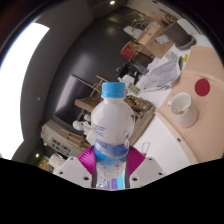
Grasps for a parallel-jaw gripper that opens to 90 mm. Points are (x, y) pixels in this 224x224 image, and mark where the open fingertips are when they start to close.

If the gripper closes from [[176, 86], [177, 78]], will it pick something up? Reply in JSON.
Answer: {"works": false, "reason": "slips"}

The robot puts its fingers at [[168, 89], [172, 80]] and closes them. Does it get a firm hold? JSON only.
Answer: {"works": true}

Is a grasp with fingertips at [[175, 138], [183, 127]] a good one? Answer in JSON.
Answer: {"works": false, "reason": "misses"}

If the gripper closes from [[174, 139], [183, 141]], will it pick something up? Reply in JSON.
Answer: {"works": false, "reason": "slips"}

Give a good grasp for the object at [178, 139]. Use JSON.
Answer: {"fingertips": [[174, 143], [181, 135]]}

